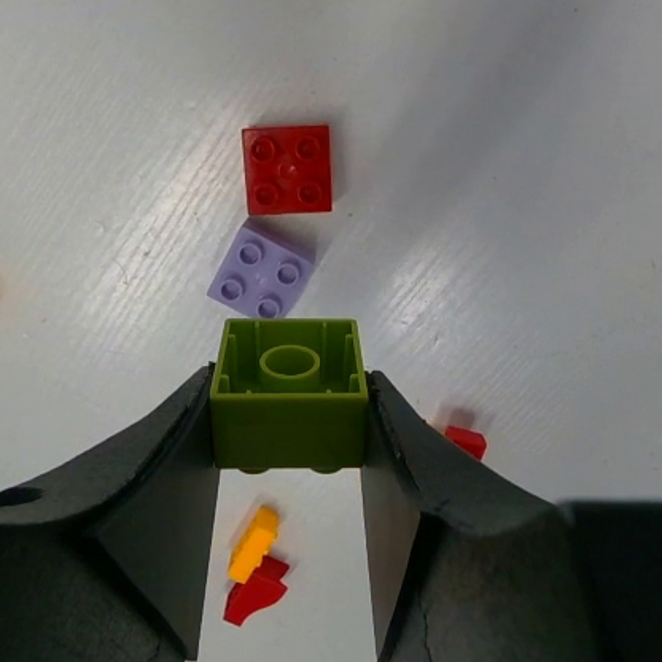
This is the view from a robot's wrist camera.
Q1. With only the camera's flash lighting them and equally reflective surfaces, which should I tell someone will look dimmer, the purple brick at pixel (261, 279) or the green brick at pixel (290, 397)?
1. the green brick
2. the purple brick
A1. 2

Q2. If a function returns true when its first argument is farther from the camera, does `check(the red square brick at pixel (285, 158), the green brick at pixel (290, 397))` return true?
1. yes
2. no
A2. 1

